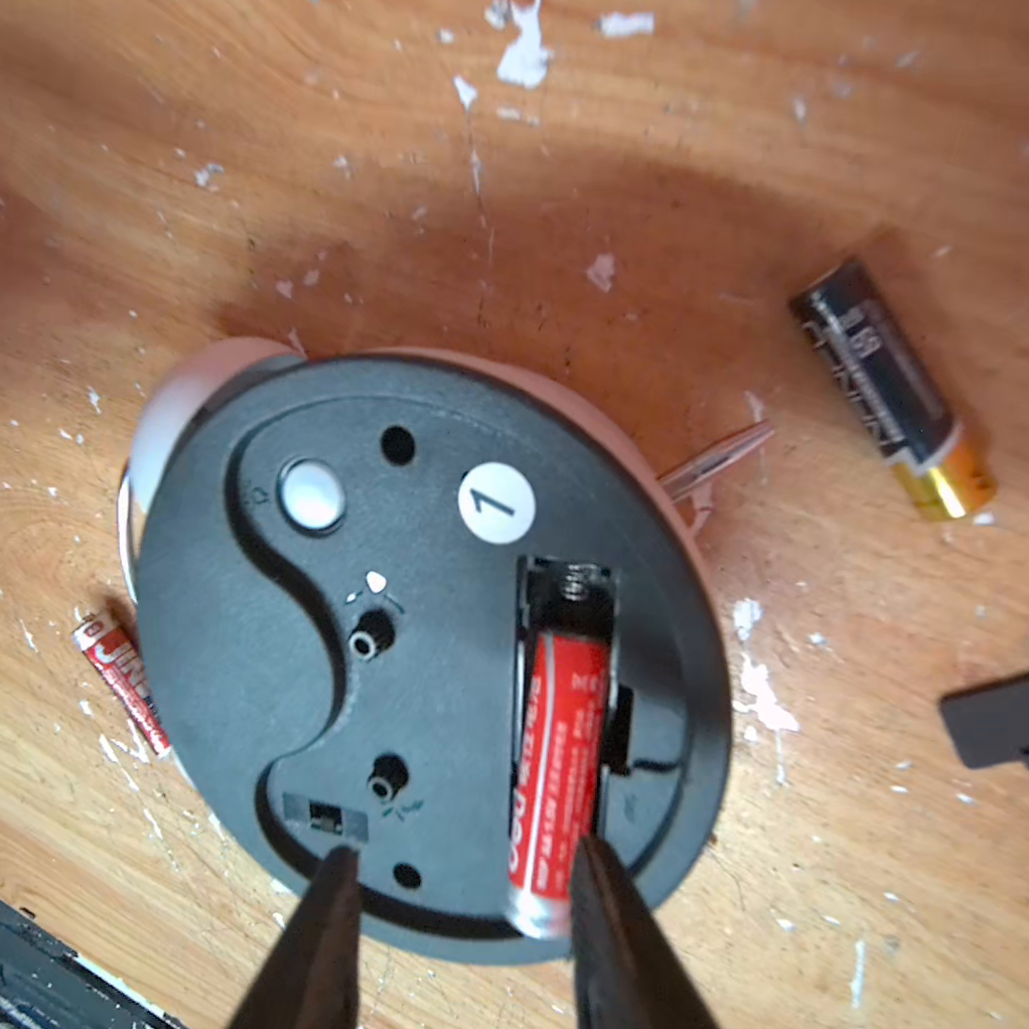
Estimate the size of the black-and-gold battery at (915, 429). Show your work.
True span ≈ 4.9 cm
Edge pixels: (820, 279), (970, 514)
Apparent span = √((970 - 820)² + (514 - 279)²) = 279 px
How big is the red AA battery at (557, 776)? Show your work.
True span ≈ 5.0 cm
Edge pixels: (537, 938), (575, 636)
Apparent span = √((575 - 537)² + (938 - 636)²) = 304 px
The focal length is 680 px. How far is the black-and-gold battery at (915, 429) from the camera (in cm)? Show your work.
Distance from the camera = focal length × true span / apparent span = 680 × 4.9 / 279 = 11.9 cm
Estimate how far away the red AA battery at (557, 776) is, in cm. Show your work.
Distance from the camera = focal length × true span / apparent span = 680 × 5.0 / 304 = 11.2 cm
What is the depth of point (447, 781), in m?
0.13
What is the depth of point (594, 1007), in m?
0.08
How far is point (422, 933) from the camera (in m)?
0.14
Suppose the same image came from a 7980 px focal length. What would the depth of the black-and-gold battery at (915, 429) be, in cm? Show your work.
Distance from the camera = focal length × true span / apparent span = 7980 × 4.9 / 279 = 140.2 cm
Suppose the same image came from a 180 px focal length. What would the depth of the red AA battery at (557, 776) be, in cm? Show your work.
Distance from the camera = focal length × true span / apparent span = 180 × 5.0 / 304 = 3.0 cm
